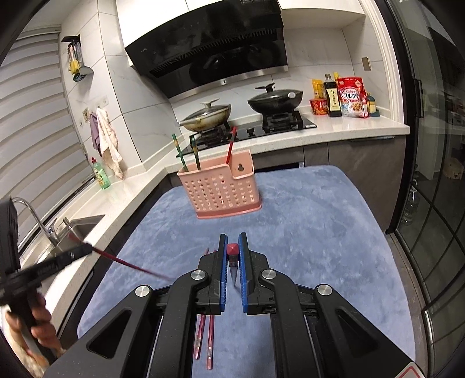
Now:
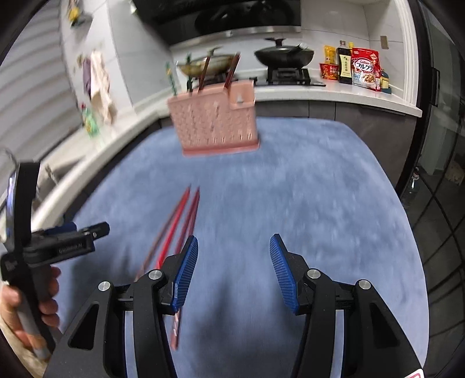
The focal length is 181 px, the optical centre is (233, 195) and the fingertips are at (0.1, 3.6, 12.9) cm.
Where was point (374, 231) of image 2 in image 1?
[357, 269]
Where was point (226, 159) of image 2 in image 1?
[235, 221]
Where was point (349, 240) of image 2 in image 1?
[335, 281]
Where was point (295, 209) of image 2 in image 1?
[292, 261]
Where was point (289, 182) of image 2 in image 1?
[287, 238]
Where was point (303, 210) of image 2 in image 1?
[298, 261]
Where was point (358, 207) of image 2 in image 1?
[344, 251]
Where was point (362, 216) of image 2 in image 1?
[347, 258]
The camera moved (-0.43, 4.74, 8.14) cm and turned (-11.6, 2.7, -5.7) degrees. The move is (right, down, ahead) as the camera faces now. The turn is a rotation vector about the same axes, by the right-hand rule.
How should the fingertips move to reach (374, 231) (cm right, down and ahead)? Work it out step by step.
Match in image 1: (357, 269)
Lens distortion: too large to triangulate
Estimated depth ≈ 19.0 cm
Right of the camera ≈ 19.5 cm
Down from the camera ≈ 5.0 cm
From the fingertips = (right, down, depth) - fingertips = (19.5, 5.0, 19.0) - (0.1, 3.6, 12.9) = (19.4, 1.4, 6.1) cm
Is that point where the fingertips would close? no
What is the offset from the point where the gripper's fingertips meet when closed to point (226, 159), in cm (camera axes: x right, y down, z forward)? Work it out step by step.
Match in image 1: (235, 221)
Lens distortion: small
With the camera's turn undone = (235, 221) rotated by (11.6, -2.7, 5.7) degrees = (226, 184)
Shift in y = 184 - 159 = 25 px
Pixels from centre = 184 - 195 = -11 px
Depth = (focal length · move down - pixels from centre · move ahead) / shift = (181 · 4.74 - (-11) · 8.14) / 25 = (857.94 - (-89.54)) / 25 = 947.48 / 25 = 37.9 cm
Right of the camera = (x - centre x) · depth / focal length = (226 - 233) · 37.9 / 181 = -1.5 cm
Down from the camera = (y - centre y) · depth / focal length = (159 - 195) · 37.9 / 181 = -7.5 cm
From the fingertips = (right, down, depth) - fingertips = (-1.5, -7.5, 37.9) - (0.1, 3.6, 12.9) = (-1.6, -11.1, 25.0) cm
Is that point where the fingertips would close? no
